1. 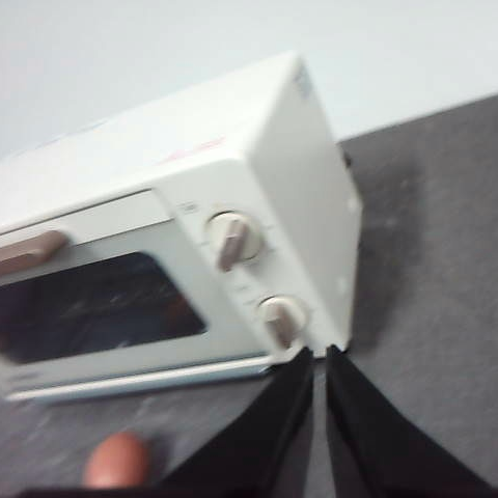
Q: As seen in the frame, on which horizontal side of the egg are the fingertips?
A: Right.
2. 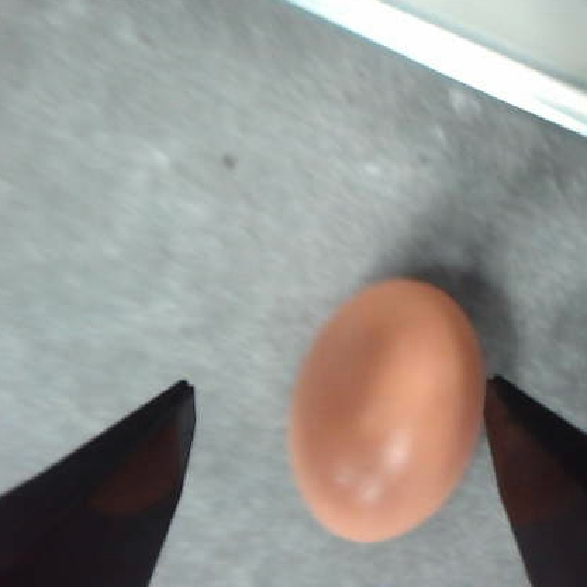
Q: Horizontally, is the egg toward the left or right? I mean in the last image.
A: Right.
